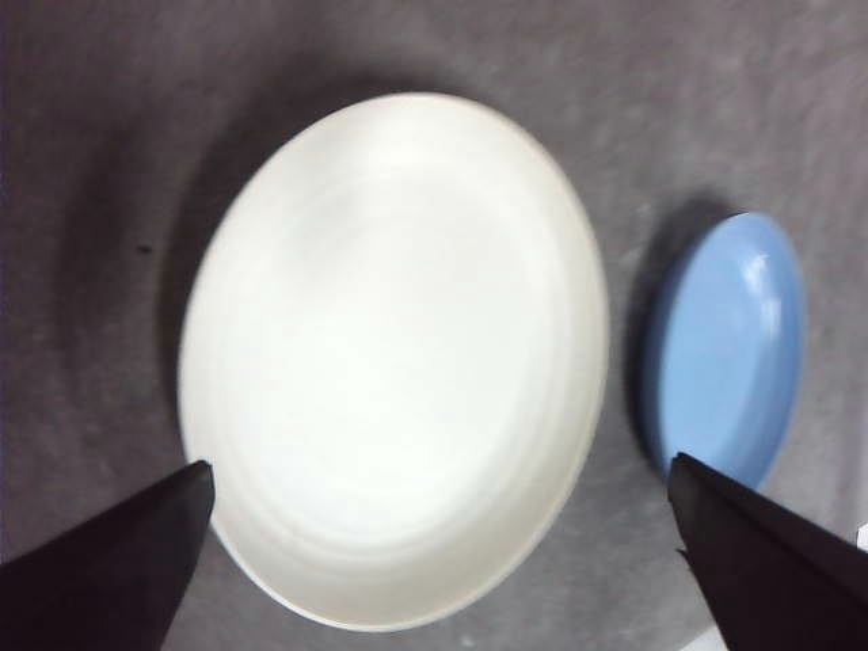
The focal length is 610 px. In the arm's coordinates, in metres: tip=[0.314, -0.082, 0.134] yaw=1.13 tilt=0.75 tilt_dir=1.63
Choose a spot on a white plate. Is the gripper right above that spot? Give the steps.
White plate: pixel (393, 349)
Spot straight below the gripper: (242, 410)
Gap right in the picture ≈ 0.066 m
Gap up in the picture ≈ 0.017 m
Picture right, in the arm's axes = (cos(yaw), sin(yaw)) = (cos(1.13), sin(1.13)) = (0.427, 0.904)
Picture up, in the arm's axes = (-sin(yaw), cos(yaw)) = (-0.904, 0.427)
Move = gap right × picture right + gap up × picture up = 0.066 × (0.427, 0.904) + 0.017 × (-0.904, 0.427) = (0.013, 0.067) m
Target = tip + move = (0.314, -0.082) + (0.013, 0.067) = (0.327, -0.015) m
Distance to move = √(0.013² + 0.067²) = 0.068 m
Lined up (within 0.02 m)? 0.068 ≥ 0.02, so no
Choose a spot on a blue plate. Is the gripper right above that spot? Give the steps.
Blue plate: pixel (727, 326)
Spot straight below the gripper: (242, 410)
Gap right in the picture ≈ 0.343 m
Gap up in the picture ≈ 0.021 m
Picture right, in the arm's axes = (cos(yaw), sin(yaw)) = (cos(1.13), sin(1.13)) = (0.427, 0.904)
Picture up, in the arm's axes = (-sin(yaw), cos(yaw)) = (-0.904, 0.427)
Move = gap right × picture right + gap up × picture up = 0.343 × (0.427, 0.904) + 0.021 × (-0.904, 0.427) = (0.127, 0.319) m
Target = tip + move = (0.314, -0.082) + (0.127, 0.319) = (0.441, 0.237) m
Distance to move = √(0.127² + 0.319²) = 0.343 m
Lined up (within 0.02 m)? 0.343 ≥ 0.02, so no
